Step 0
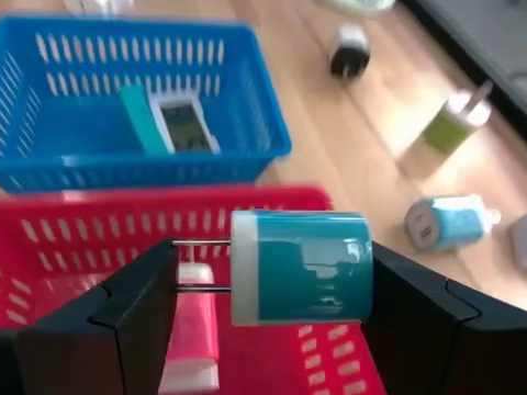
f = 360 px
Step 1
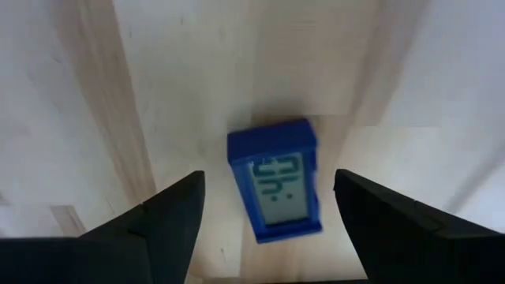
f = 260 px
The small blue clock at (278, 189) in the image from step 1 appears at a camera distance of 11.3 cm.
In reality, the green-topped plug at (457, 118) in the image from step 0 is 2.9 cm wide.
